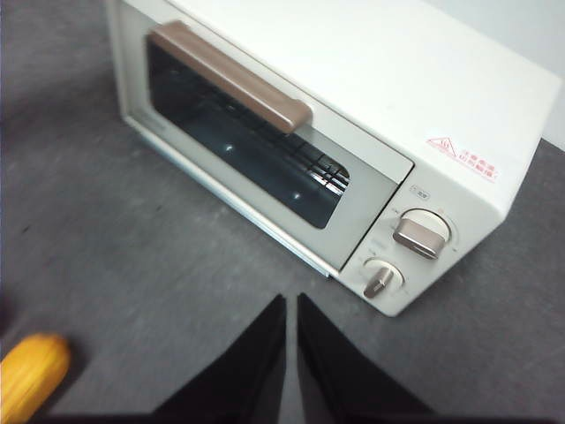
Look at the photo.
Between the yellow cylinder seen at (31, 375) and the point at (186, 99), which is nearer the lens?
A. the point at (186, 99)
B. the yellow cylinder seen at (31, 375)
B. the yellow cylinder seen at (31, 375)
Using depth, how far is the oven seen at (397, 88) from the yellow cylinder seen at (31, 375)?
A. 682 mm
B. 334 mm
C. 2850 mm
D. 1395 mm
B. 334 mm
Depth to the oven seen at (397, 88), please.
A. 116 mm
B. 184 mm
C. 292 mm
C. 292 mm
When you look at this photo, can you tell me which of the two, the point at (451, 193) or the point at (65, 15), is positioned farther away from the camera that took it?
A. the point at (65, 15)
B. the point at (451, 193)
A. the point at (65, 15)
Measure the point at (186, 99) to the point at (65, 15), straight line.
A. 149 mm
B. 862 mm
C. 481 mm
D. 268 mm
D. 268 mm
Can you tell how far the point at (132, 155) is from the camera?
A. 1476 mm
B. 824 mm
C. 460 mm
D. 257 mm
C. 460 mm
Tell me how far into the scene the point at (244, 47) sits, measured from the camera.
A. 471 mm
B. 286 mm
B. 286 mm
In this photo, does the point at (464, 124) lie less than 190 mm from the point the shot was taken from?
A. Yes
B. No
B. No
